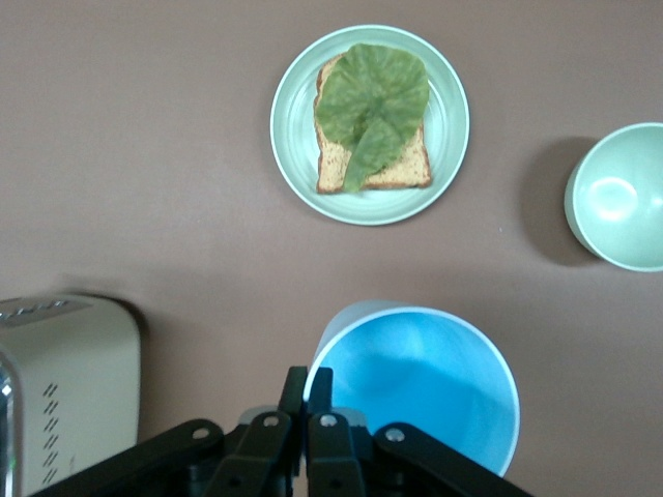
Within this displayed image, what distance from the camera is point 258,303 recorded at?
0.438 meters

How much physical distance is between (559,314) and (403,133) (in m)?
0.253

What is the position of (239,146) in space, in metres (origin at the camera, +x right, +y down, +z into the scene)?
(-0.102, -0.115, 0.432)

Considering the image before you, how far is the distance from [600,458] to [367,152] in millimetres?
408

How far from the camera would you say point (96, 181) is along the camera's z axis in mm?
440

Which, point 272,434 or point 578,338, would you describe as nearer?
point 272,434

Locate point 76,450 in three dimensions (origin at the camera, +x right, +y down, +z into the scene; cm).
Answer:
(-21.5, 16.4, 33.0)

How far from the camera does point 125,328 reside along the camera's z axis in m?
0.406

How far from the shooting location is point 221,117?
432 millimetres

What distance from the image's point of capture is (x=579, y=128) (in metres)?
0.415

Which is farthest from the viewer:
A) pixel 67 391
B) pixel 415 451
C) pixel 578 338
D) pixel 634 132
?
pixel 578 338

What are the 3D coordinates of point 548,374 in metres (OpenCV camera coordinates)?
(0.229, 0.130, 0.426)

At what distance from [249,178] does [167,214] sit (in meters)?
0.099

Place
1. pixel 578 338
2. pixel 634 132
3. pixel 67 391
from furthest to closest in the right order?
pixel 578 338
pixel 634 132
pixel 67 391

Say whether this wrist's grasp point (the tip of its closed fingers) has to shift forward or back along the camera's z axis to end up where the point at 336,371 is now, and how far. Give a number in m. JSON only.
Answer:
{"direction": "forward", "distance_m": 0.056}

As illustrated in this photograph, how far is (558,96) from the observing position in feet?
1.362

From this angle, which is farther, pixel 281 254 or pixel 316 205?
pixel 281 254

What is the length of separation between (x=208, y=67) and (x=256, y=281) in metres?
0.236

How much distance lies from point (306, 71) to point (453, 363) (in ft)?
1.104

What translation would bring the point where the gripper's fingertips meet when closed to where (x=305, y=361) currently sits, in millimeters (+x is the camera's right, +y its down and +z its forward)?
(-22, 56, 273)

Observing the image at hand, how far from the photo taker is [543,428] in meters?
0.429

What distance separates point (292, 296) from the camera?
1.429 ft

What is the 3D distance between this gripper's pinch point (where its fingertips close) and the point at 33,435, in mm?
249

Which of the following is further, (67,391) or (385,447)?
(67,391)

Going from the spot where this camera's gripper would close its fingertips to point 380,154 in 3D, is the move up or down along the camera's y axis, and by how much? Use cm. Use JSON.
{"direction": "up", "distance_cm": 15.7}

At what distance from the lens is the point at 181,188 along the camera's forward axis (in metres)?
0.436

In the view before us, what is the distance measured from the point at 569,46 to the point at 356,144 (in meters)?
0.246
